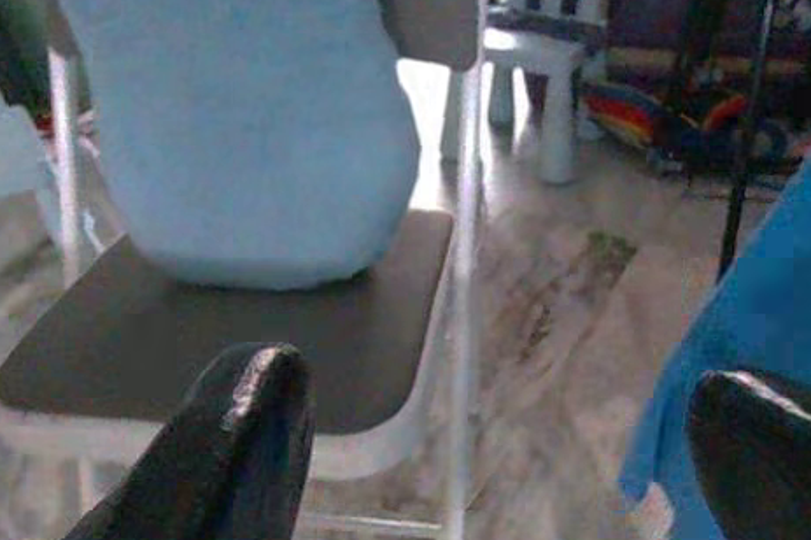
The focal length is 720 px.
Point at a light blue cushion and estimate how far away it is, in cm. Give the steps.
Location: (260, 139)
Edge pixels: (99, 119), (395, 54)
Apparent size = sqrt((395 - 99)**2 + (119 - 54)**2) = 303 px
True size ~ 25.5 cm
Distance = focal length * true size / apparent size = 720 * 25.5 / 303 = 60.6 cm
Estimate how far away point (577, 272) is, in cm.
134.2
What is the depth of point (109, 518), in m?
0.065
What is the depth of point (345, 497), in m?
0.972
